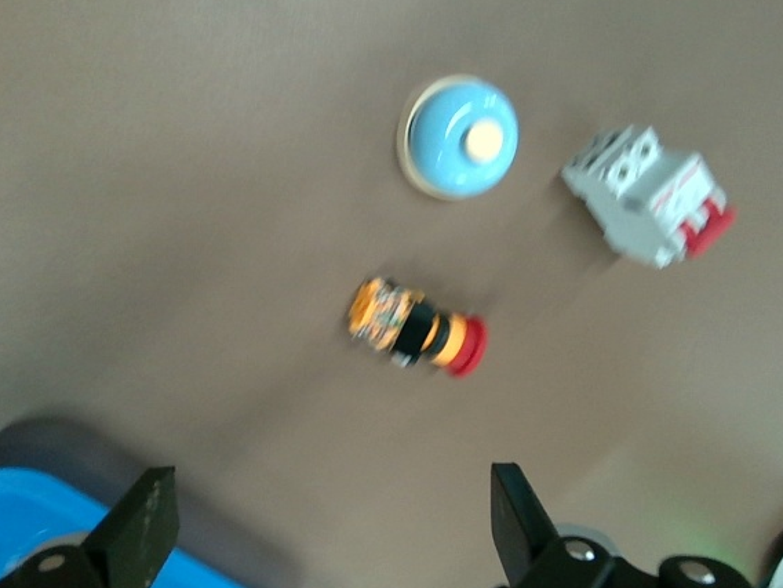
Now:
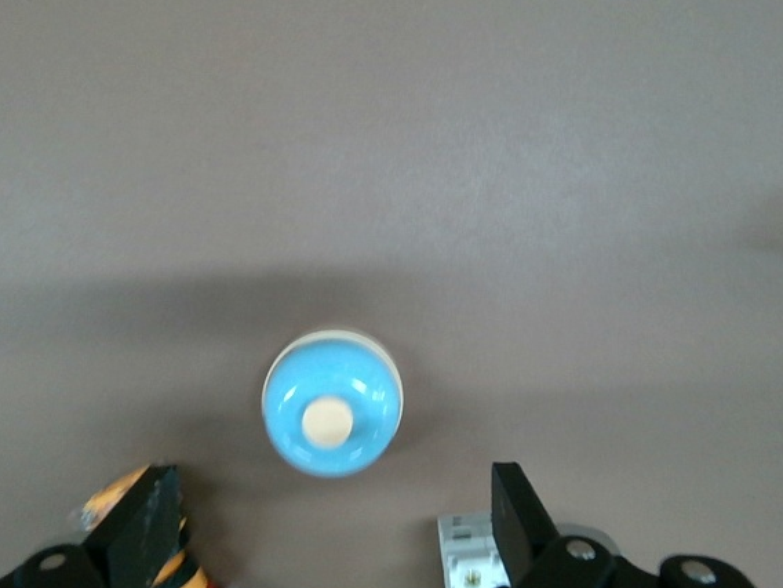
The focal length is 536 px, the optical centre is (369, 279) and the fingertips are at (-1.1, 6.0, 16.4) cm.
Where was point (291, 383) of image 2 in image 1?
[441, 132]
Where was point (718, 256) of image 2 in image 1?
out of view
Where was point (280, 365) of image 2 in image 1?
[415, 131]
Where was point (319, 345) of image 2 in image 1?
[435, 98]
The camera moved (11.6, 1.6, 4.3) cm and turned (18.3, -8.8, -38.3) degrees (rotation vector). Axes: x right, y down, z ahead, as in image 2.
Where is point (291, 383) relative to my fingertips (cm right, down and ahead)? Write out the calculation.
Match in image 1: (441, 132)
Lens distortion: small
Corrected for the turn = (441, 132) rotated by (-18.3, 8.8, 38.3) degrees = (542, 397)
Parallax in x = 542 - 291 = 251 px
Pixels from centre = 542 - 369 = 173 px
Depth = (focal length * move right - pixels from centre * move ahead) / parallax = (536 * 11.6 - 173 * 4.3) / 251 = (6217.6 - 743.9) / 251 = 5473.7 / 251 = 21.8 cm
Right of the camera = (x - centre x) * depth / focal length = (291 - 369) * 21.8 / 536 = -3.2 cm
Down from the camera = (y - centre y) * depth / focal length = (383 - 279) * 21.8 / 536 = 4.2 cm
From the fingertips = (right, down, depth) - fingertips = (-3.2, 4.2, 21.8) - (-1.1, 6.0, 16.4) = (-2.1, -1.8, 5.4) cm
Between the fingers? no
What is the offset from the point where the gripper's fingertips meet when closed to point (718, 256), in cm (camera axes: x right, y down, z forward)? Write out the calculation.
Match in image 1: out of view, so can't triangulate
Depth by eye: about 24.4 cm
Right of the camera: about 16.1 cm
Down from the camera: about -1.1 cm
From the fingertips = (right, down, depth) - fingertips = (16.1, -1.1, 24.4) - (-1.1, 6.0, 16.4) = (17.2, -7.1, 8.0) cm
Between the fingers? no
